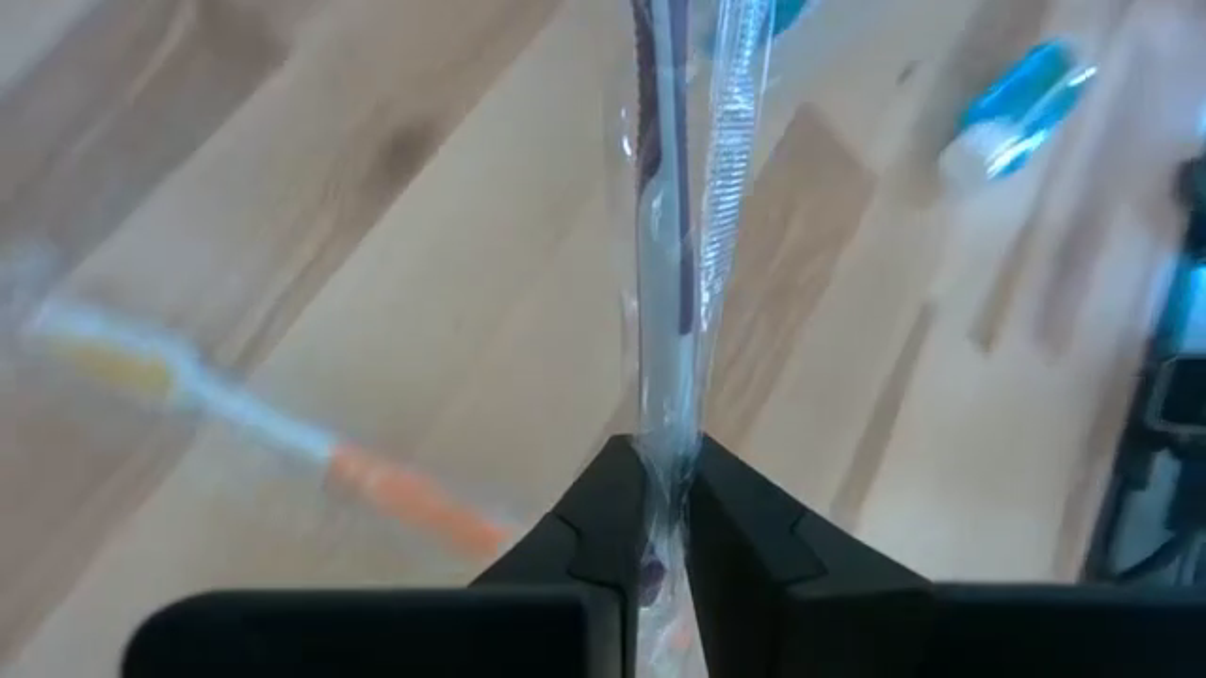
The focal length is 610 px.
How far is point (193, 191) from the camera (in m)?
0.15
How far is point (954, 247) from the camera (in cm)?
26.0
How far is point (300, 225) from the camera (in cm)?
15.8
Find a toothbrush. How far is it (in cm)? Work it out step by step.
Position in the image: (136, 358)
Opposite edges: (39, 313), (507, 533)
Span in pixels = √((507 - 39)² + (533 - 313)²) = 517 px
Physical span ≈ 12.2 cm
Distance = focal length · physical span / span in pixels = 610 · 12.2 / 517 = 14.4 cm
